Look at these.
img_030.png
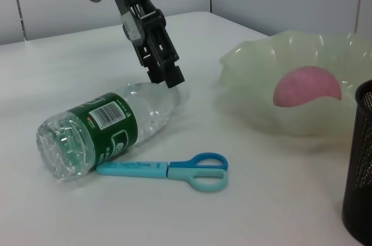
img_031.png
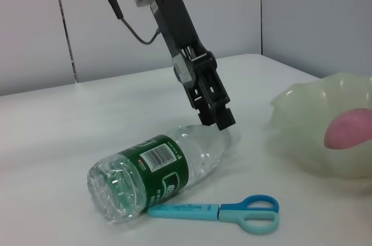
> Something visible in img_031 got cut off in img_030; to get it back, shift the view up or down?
Up
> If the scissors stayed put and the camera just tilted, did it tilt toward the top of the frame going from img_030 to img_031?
Yes
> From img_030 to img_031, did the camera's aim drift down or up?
Up
